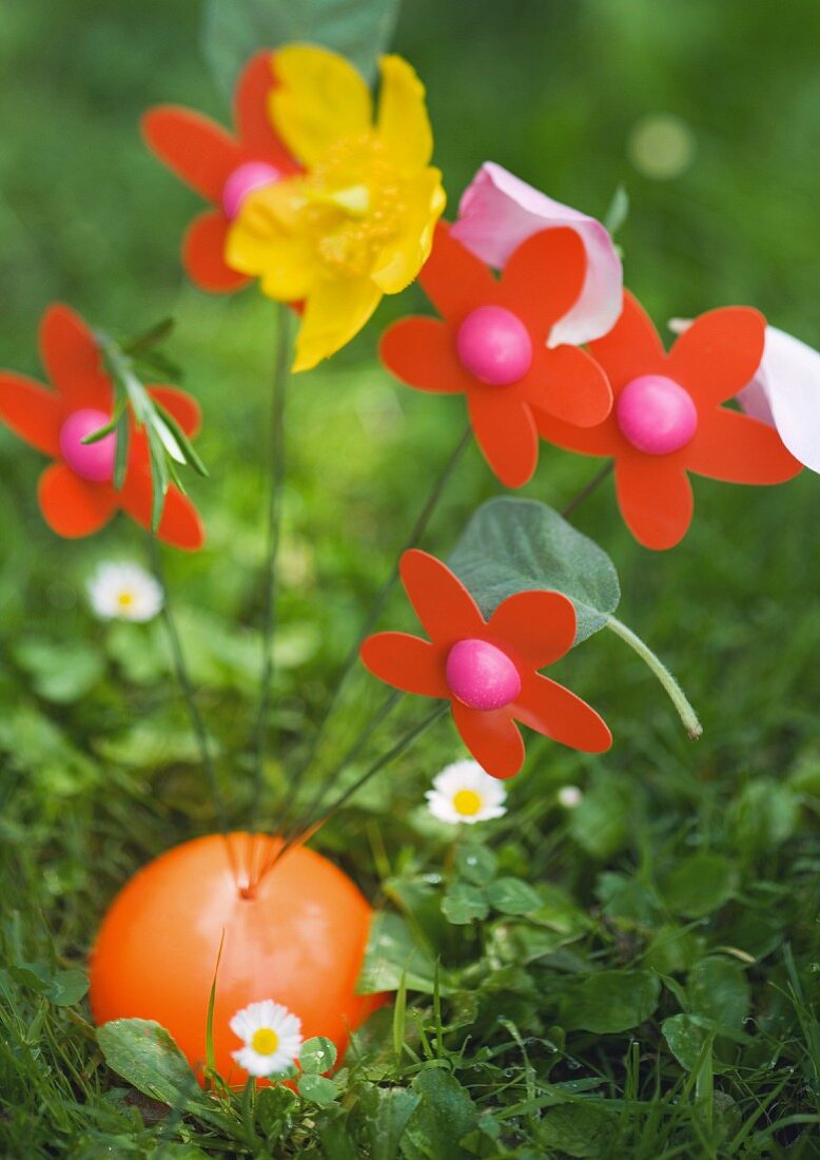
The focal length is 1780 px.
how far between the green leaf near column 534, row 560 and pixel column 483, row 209 About 8.9 cm
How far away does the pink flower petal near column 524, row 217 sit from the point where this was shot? About 44.6 cm
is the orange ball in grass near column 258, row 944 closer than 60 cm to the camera Yes
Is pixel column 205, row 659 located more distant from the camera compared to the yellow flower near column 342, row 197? Yes
